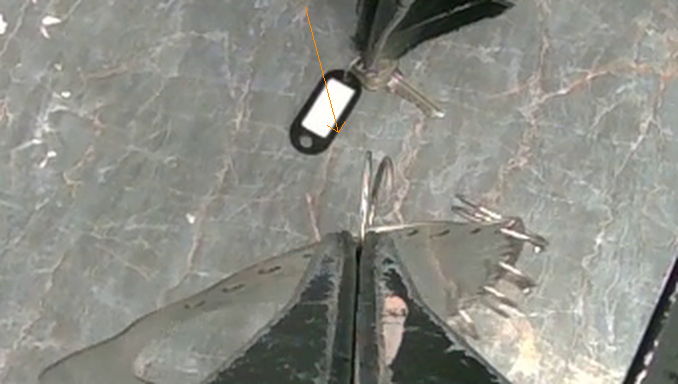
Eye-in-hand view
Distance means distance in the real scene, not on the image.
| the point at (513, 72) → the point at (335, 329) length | 14.2 inches |
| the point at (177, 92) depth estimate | 16.8 inches |
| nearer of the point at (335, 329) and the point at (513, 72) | The point at (335, 329) |
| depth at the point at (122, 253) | 15.8 inches |
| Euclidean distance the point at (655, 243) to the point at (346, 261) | 12.8 inches |
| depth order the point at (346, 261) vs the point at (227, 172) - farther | The point at (227, 172) |
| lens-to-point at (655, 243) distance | 16.5 inches |
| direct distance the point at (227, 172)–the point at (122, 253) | 2.4 inches |
